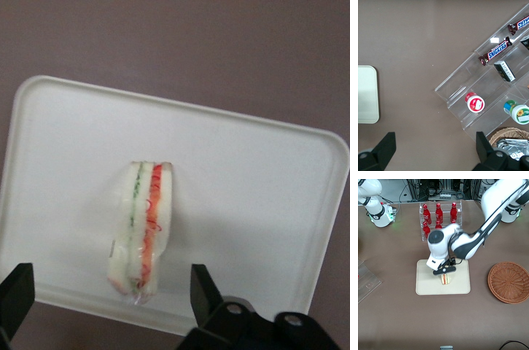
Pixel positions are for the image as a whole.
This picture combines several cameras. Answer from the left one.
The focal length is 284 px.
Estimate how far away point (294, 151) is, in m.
0.32
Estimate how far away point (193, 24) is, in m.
0.31
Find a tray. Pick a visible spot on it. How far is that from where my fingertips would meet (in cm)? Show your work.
Where the fingertips would meet: pixel (114, 269), depth: about 16.3 cm
Tray: pixel (242, 174), depth: about 32.3 cm
Ahead = object depth - fingertip depth = 32.3 - 16.3 = 16.0 cm
Right of the fingertips: about 13.4 cm
Down from the fingertips: about -5.7 cm
Distance = sqrt(ahead^2 + right^2 + down^2) = sqrt(16.0^2 + 13.4^2 + (-5.7)^2) = 21.6 cm
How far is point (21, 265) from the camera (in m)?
0.14
